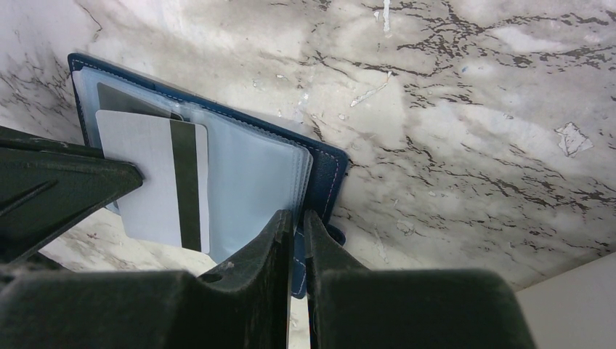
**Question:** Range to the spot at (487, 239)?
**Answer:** It's roughly 13 cm from the lens.

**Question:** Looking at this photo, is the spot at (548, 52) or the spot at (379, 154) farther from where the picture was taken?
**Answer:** I'd go with the spot at (379, 154).

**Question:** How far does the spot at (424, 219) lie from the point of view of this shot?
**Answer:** Looks like 14 cm.

